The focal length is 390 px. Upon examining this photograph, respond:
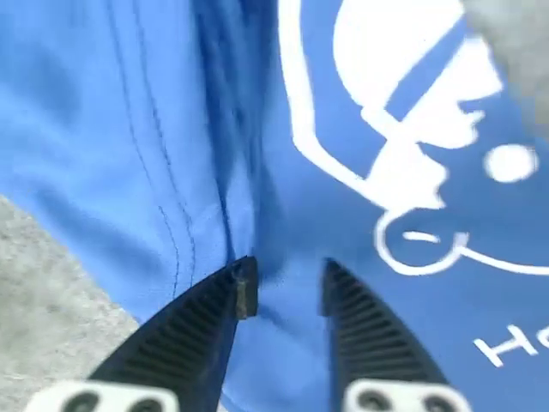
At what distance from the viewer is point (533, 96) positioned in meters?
0.109

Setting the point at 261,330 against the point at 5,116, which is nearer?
the point at 5,116

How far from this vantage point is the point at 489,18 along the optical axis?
0.327ft

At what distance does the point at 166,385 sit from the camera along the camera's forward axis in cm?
8.0

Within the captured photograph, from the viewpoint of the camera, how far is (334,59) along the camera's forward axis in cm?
10.6

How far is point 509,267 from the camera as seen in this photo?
0.442 ft

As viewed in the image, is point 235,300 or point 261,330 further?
point 261,330

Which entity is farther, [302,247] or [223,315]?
[302,247]

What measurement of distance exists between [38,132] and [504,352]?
187mm

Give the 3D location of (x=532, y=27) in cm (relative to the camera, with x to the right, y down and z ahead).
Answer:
(6.5, -4.6, 10.0)

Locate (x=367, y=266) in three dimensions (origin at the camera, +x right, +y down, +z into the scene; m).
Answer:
(0.029, 0.021, 0.133)

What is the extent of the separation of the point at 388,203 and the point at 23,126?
0.378 feet

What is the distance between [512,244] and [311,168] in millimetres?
73

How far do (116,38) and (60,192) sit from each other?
0.057 m

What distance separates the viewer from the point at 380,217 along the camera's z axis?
0.419 ft

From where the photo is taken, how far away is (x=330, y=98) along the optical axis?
0.363 feet

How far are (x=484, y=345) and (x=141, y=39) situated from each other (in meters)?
0.163

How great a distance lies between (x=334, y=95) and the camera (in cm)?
11.0

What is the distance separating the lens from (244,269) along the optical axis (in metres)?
0.123

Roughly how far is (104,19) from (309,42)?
0.055 metres

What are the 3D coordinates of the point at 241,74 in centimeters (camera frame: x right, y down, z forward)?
(-1.2, -3.7, 10.9)
